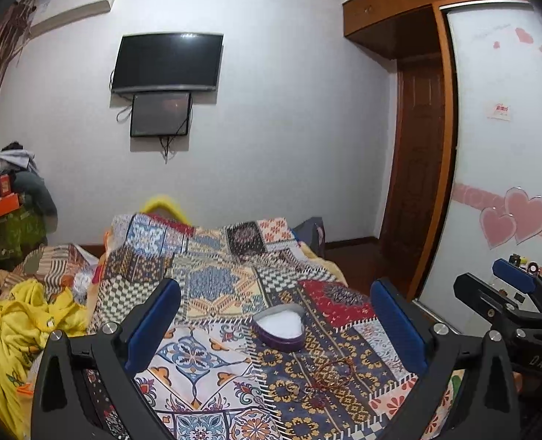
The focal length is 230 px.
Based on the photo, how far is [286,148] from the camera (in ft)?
5.416

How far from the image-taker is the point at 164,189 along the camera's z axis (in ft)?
4.675

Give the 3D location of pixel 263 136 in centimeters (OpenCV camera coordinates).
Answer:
(-5.7, -60.1, 155.9)

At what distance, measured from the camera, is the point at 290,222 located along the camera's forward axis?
1871 mm

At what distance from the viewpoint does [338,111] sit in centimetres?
170.0

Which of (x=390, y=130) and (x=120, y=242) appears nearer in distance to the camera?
(x=120, y=242)

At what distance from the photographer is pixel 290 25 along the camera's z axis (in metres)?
1.306

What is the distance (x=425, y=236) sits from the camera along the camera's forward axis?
1.640m

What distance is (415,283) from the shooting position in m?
1.153

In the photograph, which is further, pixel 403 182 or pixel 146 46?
pixel 403 182

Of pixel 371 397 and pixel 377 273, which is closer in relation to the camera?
pixel 371 397

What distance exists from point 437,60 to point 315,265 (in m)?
2.118

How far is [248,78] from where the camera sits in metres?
1.376

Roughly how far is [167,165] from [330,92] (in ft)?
4.578

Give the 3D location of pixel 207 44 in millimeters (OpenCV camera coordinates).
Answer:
(-430, -1174, 1131)

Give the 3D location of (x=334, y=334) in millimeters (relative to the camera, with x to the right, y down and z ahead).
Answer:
(114, 208, 361)

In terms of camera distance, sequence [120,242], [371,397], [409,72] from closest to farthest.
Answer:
1. [371,397]
2. [120,242]
3. [409,72]

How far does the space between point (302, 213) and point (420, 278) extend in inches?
42.57

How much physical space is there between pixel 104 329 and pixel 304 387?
0.300m

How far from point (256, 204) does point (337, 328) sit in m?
1.393

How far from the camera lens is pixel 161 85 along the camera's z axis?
1.129 metres

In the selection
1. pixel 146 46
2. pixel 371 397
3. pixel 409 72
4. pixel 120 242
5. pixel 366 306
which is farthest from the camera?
pixel 409 72

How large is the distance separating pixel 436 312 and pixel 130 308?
147.9 cm
